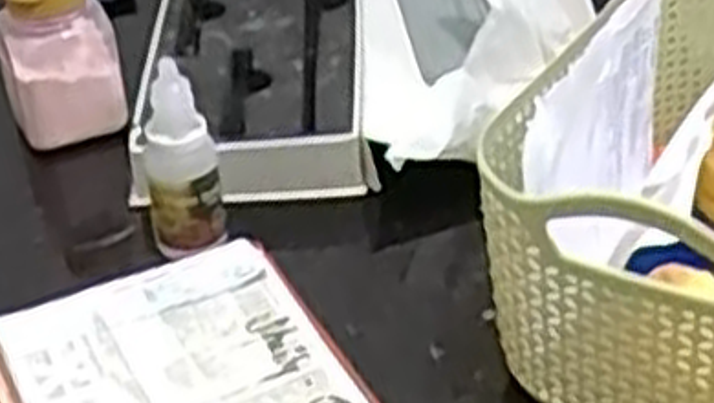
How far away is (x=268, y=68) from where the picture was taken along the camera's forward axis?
530 millimetres

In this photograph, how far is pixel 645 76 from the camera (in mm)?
430

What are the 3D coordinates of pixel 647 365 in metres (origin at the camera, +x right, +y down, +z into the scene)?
(0.077, 0.043, 0.349)

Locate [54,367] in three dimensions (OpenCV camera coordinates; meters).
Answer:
(-0.089, 0.049, 0.393)

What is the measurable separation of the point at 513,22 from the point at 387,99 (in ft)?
0.182

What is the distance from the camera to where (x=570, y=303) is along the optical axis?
13.84 inches

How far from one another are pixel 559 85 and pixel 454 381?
0.097m

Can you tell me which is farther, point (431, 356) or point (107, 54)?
point (107, 54)

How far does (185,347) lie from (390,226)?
12.3cm

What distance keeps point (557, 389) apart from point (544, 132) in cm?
7.3

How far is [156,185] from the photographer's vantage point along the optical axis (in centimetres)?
44.5

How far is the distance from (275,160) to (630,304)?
0.179 metres

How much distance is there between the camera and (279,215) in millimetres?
492

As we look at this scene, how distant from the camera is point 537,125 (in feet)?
1.203

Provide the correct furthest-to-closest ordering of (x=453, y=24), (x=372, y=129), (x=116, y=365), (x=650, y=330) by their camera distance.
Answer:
(x=453, y=24)
(x=372, y=129)
(x=116, y=365)
(x=650, y=330)

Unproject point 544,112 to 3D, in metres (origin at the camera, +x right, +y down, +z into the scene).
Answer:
(0.053, -0.025, 0.373)

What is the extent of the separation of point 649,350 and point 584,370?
0.082 ft

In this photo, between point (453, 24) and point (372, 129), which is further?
point (453, 24)

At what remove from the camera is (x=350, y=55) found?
532 mm

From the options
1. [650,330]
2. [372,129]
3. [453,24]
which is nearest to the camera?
[650,330]

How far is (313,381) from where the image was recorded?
1.256ft

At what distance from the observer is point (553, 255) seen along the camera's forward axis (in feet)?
1.130

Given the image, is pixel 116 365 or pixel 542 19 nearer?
pixel 116 365
